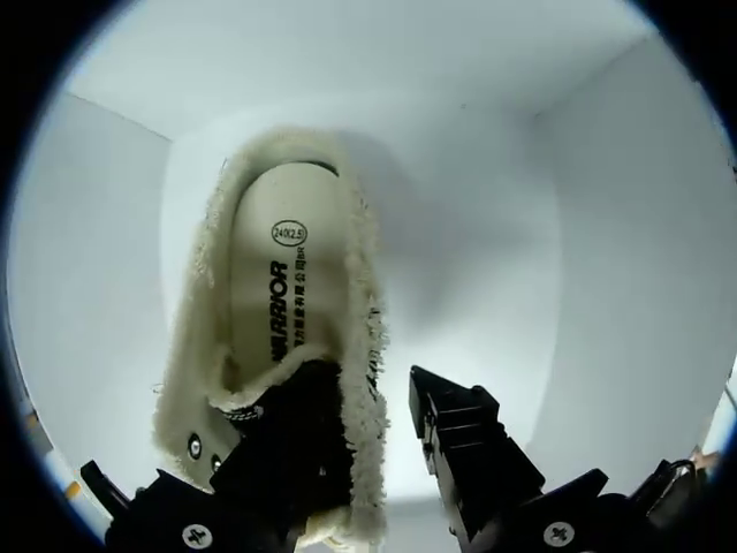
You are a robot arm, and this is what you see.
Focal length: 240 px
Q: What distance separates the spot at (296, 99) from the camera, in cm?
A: The camera is 12cm from the spot at (296, 99).
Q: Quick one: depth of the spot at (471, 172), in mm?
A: Roughly 126mm.
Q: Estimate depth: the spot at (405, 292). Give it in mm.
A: It's 133mm away.
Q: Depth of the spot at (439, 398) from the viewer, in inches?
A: Depth: 3in.
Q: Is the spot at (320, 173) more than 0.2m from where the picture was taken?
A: No
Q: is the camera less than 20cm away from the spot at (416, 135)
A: Yes
